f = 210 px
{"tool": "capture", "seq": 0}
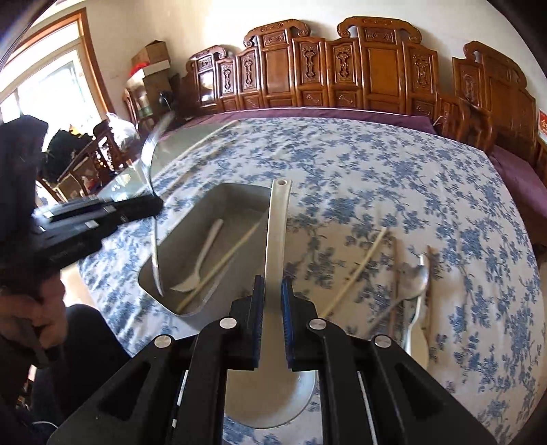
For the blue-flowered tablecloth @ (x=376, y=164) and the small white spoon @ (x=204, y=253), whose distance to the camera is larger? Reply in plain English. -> Measured from the camera, the farther of the blue-flowered tablecloth @ (x=376, y=164) and the small white spoon @ (x=204, y=253) is the blue-flowered tablecloth.
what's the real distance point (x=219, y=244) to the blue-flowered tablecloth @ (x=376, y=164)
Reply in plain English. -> Straight-line distance, point (x=219, y=244) to the blue-flowered tablecloth @ (x=376, y=164): 34.8 centimeters.
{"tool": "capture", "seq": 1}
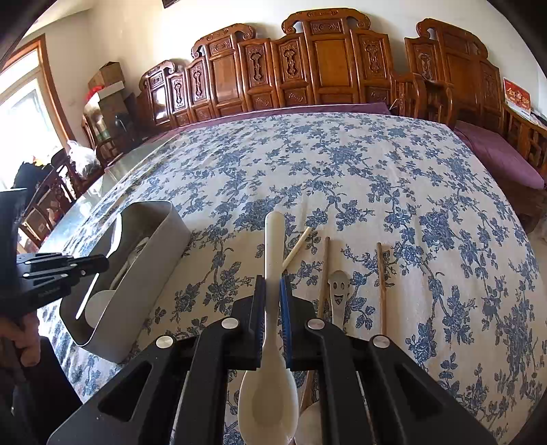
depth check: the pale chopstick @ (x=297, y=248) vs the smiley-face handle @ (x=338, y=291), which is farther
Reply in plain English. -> Measured from the camera, the farther of the pale chopstick @ (x=297, y=248) and the smiley-face handle @ (x=338, y=291) is the pale chopstick.
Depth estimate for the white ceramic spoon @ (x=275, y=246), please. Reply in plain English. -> The distance from the camera to the white ceramic spoon @ (x=275, y=246) is 13.0 centimeters.
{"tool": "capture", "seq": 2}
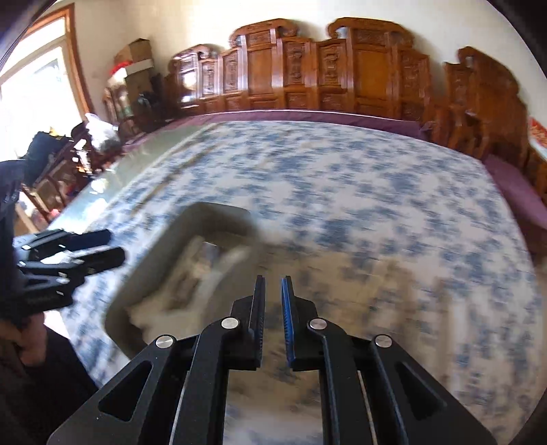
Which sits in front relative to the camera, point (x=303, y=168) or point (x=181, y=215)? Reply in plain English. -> Comparing point (x=303, y=168) and point (x=181, y=215), the smaller distance from the camera belongs to point (x=181, y=215).
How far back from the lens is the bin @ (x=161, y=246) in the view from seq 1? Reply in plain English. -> The distance from the camera to the bin @ (x=161, y=246) in the view from seq 1 is 21.2 centimeters.
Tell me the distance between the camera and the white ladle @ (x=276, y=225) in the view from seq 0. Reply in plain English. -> The z-distance from the camera to the white ladle @ (x=276, y=225) in the view from seq 0 is 12.8 centimeters.
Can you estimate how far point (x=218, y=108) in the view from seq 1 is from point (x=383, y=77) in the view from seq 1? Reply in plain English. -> Going straight from point (x=383, y=77) in the view from seq 1 to point (x=218, y=108) in the view from seq 1 covers 109.4 centimeters.
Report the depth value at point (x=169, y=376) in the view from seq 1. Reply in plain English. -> Point (x=169, y=376) in the view from seq 1 sits 5.3 centimeters from the camera.
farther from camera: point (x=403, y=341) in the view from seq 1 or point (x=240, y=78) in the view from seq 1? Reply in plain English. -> Measured from the camera, the farther of point (x=403, y=341) in the view from seq 1 and point (x=240, y=78) in the view from seq 1 is point (x=240, y=78) in the view from seq 1.
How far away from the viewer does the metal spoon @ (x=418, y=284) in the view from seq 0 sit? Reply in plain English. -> The distance from the camera to the metal spoon @ (x=418, y=284) in the view from seq 0 is 19.6 centimeters.
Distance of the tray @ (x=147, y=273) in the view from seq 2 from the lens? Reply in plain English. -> The camera is separated from the tray @ (x=147, y=273) in the view from seq 2 by 22.5 centimeters.
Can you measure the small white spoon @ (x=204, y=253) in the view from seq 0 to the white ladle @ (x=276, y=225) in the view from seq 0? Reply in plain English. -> The white ladle @ (x=276, y=225) in the view from seq 0 lies at a distance from the small white spoon @ (x=204, y=253) in the view from seq 0 of about 20.1 centimeters.
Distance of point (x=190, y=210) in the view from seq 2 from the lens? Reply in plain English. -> The estimated depth of point (x=190, y=210) in the view from seq 2 from the camera is 27.5 centimeters.
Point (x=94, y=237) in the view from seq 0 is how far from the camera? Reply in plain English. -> In camera coordinates, point (x=94, y=237) in the view from seq 0 has a depth of 9.4 centimeters.
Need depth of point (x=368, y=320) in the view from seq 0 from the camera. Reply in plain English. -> Point (x=368, y=320) in the view from seq 0 sits 19.3 centimeters from the camera.
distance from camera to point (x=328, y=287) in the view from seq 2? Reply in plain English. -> From where the picture was taken, point (x=328, y=287) in the view from seq 2 is about 22.3 centimeters away.
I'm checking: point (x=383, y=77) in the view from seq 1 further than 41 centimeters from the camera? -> yes
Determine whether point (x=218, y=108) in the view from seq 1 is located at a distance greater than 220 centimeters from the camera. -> no
